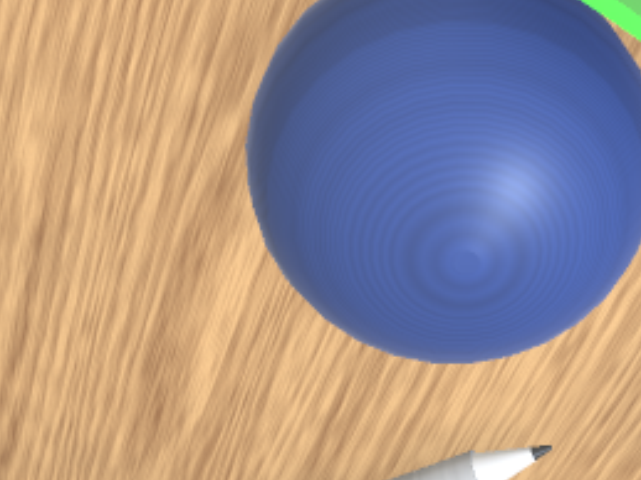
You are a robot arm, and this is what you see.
1. Give me the range from the camera to the ball located at [451, 157]. Reply in plain English.
Relative to the camera, the ball located at [451, 157] sits at a depth of 0.12 m.
2. how far is it the ball located at [451, 157] to the spot at pixel [590, 199]
Reply in plain English.
The distance from the ball located at [451, 157] to the spot at pixel [590, 199] is 0.02 m.
3. Depth estimate for the spot at pixel [545, 431], please. Reply in plain English.
Seen from the camera, the spot at pixel [545, 431] lies at a depth of 0.22 m.
